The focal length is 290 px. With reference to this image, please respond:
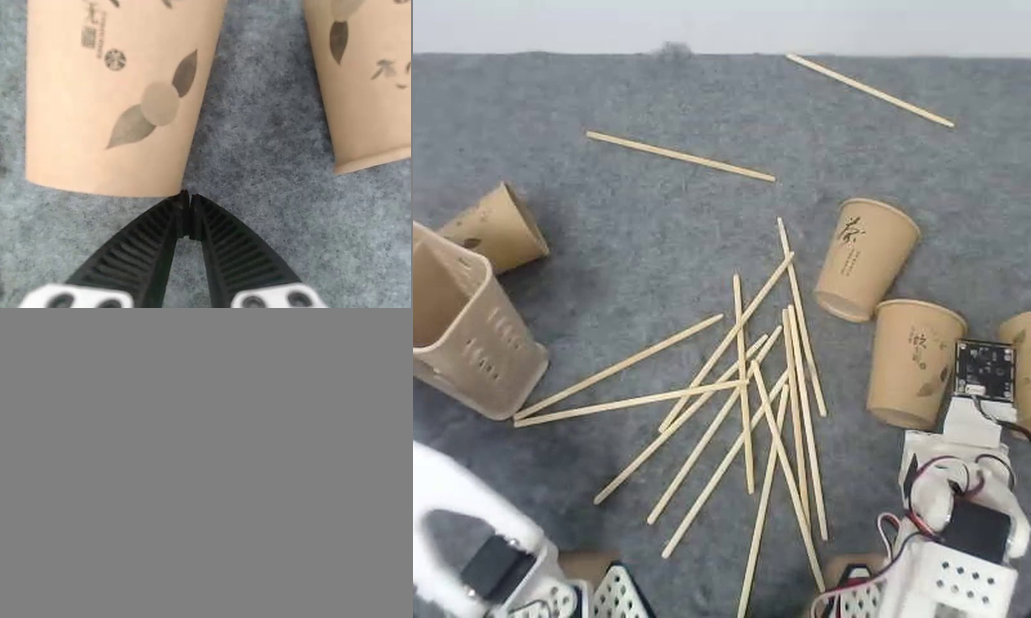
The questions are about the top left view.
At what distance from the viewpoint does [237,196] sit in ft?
0.454

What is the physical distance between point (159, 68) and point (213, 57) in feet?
0.086

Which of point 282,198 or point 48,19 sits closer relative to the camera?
point 48,19

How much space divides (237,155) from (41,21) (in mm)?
93

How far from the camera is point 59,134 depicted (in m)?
0.086

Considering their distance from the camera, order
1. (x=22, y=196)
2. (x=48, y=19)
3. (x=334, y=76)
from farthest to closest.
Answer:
(x=22, y=196) > (x=334, y=76) > (x=48, y=19)

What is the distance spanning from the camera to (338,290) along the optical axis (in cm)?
13.8

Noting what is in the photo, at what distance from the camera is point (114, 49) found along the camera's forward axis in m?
0.083

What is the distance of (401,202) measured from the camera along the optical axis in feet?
0.470

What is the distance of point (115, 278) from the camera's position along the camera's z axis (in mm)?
79

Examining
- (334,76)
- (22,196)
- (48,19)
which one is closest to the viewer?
(48,19)

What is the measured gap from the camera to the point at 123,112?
87 mm

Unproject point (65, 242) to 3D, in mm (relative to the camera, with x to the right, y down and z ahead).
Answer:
(-62, 42, 133)

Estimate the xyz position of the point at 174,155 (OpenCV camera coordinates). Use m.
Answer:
(-0.010, 0.001, 0.100)

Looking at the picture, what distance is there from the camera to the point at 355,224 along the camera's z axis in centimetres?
14.1

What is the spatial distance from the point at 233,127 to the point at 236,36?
0.150 feet

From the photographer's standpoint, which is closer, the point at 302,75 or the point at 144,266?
the point at 144,266

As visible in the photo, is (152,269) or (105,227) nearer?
(152,269)

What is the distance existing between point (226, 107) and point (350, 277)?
100 millimetres

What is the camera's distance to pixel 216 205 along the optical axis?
0.116 m

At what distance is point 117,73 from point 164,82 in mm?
14

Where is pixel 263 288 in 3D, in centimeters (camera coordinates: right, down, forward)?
(1.6, 3.6, 7.7)
